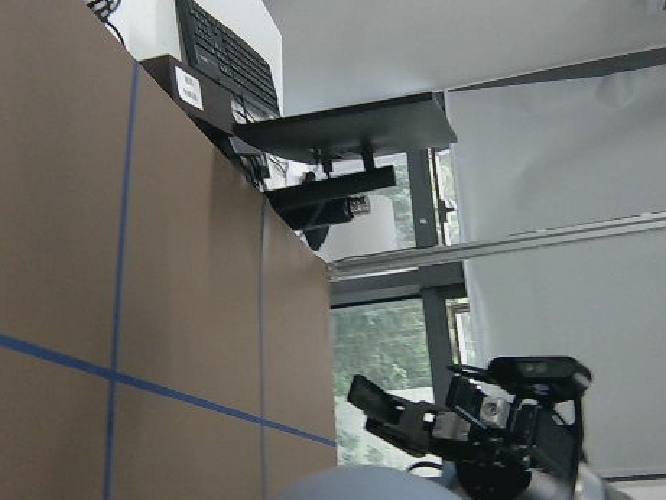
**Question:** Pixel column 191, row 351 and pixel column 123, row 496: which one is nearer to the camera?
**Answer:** Pixel column 123, row 496

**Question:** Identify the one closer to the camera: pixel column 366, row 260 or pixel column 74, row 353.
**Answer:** Pixel column 74, row 353

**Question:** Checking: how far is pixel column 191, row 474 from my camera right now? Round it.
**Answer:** 82 cm

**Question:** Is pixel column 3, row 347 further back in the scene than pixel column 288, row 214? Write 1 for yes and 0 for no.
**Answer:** 0

